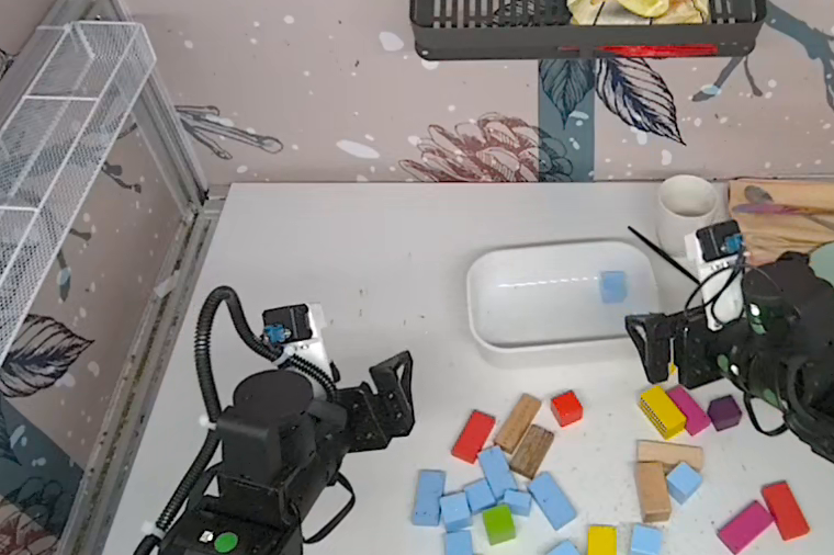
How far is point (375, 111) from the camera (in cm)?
117.0
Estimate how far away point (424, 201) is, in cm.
125.6
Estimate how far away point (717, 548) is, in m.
0.876
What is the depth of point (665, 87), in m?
1.150
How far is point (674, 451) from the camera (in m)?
0.945
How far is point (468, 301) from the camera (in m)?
1.015
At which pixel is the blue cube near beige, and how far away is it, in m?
(682, 483), 0.897 m
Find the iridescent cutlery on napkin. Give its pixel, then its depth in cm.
(759, 202), 119.0 cm
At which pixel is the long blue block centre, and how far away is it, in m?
(556, 509), 0.902 m
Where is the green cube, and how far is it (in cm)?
(502, 524), 87.7 cm
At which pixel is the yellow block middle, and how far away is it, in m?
(605, 544), 0.871 m
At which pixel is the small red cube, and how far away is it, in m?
(567, 410), 0.958 m
